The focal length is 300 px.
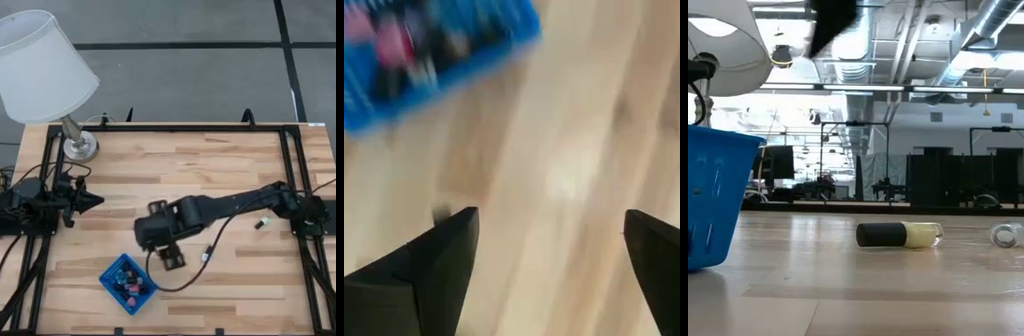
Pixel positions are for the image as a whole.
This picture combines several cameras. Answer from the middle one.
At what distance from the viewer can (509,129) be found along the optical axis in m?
0.274

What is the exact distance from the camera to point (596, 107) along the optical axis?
280 mm

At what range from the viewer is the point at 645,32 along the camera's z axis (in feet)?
0.934

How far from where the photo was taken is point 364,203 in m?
0.264

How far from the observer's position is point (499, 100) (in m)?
0.274

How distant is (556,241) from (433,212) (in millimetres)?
115

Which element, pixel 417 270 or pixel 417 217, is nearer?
pixel 417 270

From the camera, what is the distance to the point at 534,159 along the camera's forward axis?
27.6 centimetres

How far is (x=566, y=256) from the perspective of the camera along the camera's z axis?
0.276 meters

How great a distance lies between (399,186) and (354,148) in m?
0.050

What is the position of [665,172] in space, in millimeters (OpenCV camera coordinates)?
(148, 4, 284)

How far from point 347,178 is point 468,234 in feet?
0.704

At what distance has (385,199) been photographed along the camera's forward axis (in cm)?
26.6

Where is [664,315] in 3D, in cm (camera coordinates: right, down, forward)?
(4.1, 3.9, 7.8)

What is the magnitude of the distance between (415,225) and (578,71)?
0.203 meters

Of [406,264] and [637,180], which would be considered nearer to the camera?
[406,264]
